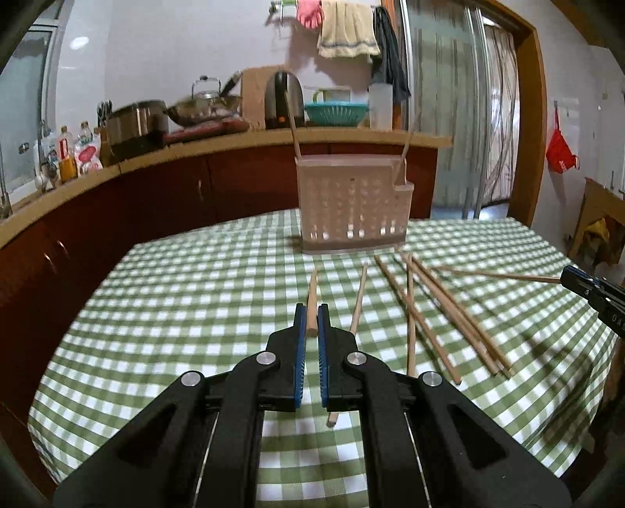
What's the depth of the point at [365, 163] in this frame (centimetres)? No need to be exact. Tell me briefly.
Approximately 32 centimeters.
What's the depth of the point at [143, 237] in this frame (centimetres)? No need to be exact. Tell me briefly.
Approximately 73 centimeters.
What's the depth of the point at [479, 93] in this frame (centimetres)? No need to be exact. Tell me briefly.
Approximately 109 centimeters.
